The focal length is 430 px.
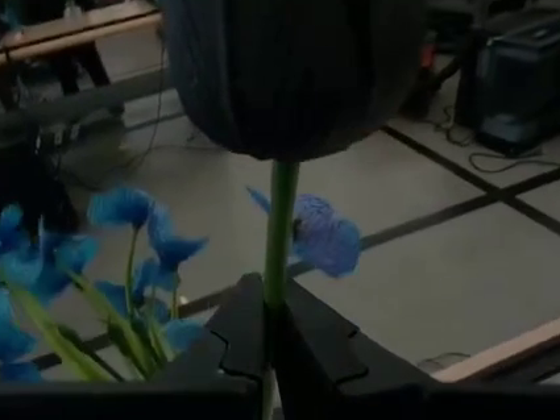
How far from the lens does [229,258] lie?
185.8cm

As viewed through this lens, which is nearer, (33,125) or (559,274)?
(559,274)

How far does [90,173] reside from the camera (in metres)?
2.614

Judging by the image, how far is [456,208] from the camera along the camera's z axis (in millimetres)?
2025

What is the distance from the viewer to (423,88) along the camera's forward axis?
2.837m

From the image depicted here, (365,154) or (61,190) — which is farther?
(365,154)

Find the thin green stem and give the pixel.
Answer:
(278, 240)

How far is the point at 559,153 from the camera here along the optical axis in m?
2.310

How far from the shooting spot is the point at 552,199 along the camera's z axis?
2011 mm

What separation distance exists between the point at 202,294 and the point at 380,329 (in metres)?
0.687

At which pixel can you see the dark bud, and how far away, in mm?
(290,62), 65 mm

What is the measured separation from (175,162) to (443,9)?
242.9 cm

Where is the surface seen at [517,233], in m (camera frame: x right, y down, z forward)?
(0.961, 0.099, 1.847)

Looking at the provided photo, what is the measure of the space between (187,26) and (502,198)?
2232 millimetres

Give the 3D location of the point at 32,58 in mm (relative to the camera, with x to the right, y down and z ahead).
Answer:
(-1211, -743, 1978)

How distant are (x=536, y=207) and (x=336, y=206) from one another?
2.796ft

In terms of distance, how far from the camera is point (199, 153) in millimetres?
2698

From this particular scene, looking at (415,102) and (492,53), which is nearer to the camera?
(492,53)

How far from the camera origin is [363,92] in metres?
0.069
